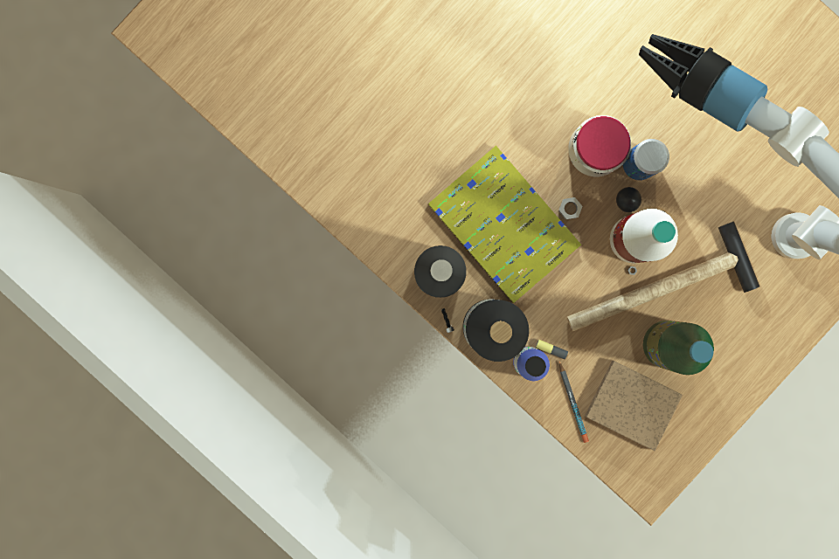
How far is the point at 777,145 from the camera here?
2.029m

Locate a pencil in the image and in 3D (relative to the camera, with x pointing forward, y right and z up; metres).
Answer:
(573, 404), at (2.388, 0.242, -0.197)

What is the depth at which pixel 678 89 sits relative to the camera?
2062 mm

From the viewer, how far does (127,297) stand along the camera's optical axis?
242.9 cm

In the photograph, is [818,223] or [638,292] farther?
[638,292]

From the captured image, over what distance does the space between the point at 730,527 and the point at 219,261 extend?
3.864 feet

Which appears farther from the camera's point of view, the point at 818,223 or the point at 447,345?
the point at 447,345

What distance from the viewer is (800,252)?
2.364m

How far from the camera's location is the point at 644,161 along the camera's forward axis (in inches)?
89.19

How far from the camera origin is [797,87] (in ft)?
7.876

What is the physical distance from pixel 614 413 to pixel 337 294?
0.898 metres

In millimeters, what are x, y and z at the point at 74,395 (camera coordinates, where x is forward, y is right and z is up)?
(3113, -706, -237)

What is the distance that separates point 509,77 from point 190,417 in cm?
78.9

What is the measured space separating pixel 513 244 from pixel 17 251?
2.527 feet

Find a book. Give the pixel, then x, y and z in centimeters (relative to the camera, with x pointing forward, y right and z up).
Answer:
(504, 224), at (238.1, 13.3, 8.6)

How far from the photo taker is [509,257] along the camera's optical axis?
238.1 cm

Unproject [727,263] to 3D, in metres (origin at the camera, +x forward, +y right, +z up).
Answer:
(2.373, 0.481, 0.025)

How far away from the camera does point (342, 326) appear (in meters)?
3.114

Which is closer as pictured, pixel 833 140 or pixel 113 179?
pixel 833 140
